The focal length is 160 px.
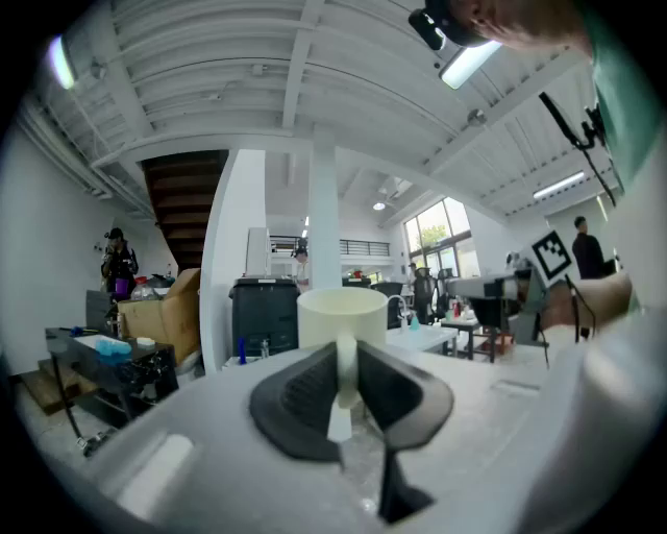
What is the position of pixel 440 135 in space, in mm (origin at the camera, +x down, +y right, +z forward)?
(-1602, 1251, 1402)

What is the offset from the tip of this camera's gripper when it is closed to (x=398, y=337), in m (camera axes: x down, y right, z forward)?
(0.601, 0.529, 1.179)

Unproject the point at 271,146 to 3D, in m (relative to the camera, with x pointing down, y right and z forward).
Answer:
(-1.260, -0.716, 1.366)

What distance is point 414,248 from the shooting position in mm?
7033

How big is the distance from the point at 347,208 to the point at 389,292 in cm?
594.7

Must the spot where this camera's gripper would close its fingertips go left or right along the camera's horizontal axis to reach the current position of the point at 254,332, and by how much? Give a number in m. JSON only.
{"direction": "left", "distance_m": 0.683}

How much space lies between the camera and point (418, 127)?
1367mm

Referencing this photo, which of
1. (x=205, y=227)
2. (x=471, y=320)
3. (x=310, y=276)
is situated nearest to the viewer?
(x=310, y=276)

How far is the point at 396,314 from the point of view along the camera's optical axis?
2046 millimetres

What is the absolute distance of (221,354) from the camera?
3.570ft

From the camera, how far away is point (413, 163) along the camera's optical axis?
6.116 ft

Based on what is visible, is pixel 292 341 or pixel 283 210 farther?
pixel 283 210

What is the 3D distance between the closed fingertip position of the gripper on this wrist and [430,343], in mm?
1262

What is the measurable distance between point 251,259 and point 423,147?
2842mm

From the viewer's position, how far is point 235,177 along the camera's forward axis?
137.4cm

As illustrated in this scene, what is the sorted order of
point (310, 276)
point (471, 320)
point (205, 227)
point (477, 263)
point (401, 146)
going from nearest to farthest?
point (310, 276) < point (471, 320) < point (401, 146) < point (205, 227) < point (477, 263)

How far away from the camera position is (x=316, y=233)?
3.840 ft

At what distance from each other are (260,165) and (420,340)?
3475mm

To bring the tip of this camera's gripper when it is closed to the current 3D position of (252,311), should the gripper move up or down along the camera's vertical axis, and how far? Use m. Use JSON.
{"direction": "down", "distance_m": 0.324}

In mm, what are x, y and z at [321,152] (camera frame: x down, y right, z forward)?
(-1091, -168, 1337)

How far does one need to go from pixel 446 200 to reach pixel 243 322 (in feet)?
24.242

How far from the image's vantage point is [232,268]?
5.123 ft

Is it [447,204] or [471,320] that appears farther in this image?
[447,204]

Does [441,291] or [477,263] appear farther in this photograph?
[477,263]

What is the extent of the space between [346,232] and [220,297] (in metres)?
6.187

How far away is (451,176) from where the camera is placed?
212.0 centimetres

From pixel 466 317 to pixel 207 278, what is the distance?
109.64 inches
